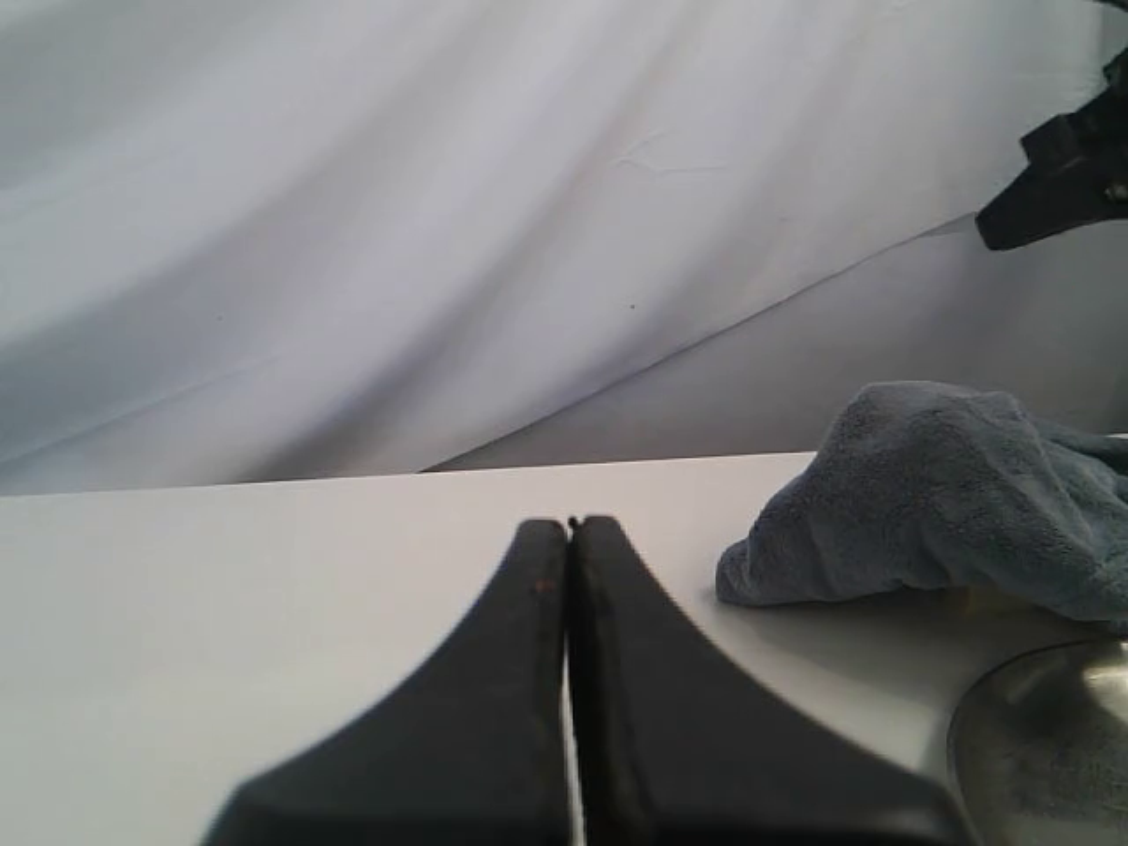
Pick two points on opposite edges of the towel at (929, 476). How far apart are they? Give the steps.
Actual span ~ 8.4 cm
Endpoints: (922, 590), (936, 382)
Span in the image = sqrt((936 - 922)**2 + (590 - 382)**2) = 208 px
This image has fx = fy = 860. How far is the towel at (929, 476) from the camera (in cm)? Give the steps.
Depth = focal length * actual span / span in the image = 860 * 8.4 / 208 = 34.7 cm
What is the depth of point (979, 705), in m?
0.333
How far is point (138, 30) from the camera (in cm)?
56.5
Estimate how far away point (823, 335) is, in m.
0.772
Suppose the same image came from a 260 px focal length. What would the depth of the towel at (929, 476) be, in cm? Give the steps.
Depth = focal length * actual span / span in the image = 260 * 8.4 / 208 = 10.5 cm
